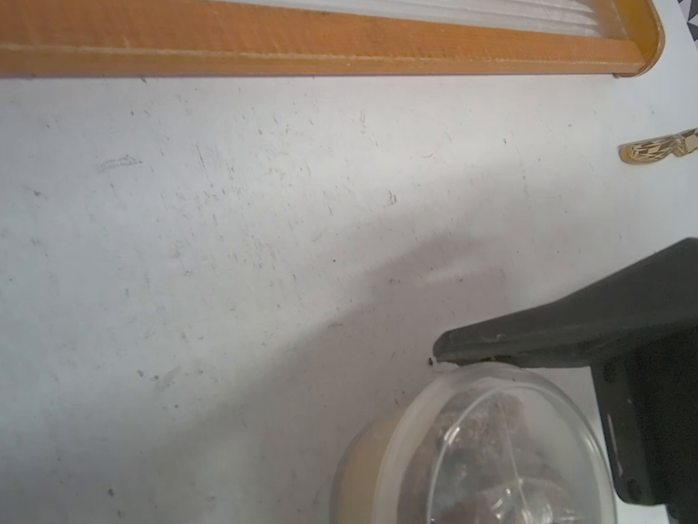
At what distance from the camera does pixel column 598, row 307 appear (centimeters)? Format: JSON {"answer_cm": 11.0}
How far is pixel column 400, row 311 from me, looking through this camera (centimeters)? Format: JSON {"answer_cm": 17.4}
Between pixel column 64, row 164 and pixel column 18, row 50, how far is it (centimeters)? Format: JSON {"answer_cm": 3.0}
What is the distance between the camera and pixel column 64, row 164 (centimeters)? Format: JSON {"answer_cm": 14.0}
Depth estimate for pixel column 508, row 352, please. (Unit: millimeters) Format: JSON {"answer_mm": 128}
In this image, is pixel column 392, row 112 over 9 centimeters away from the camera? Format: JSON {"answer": true}
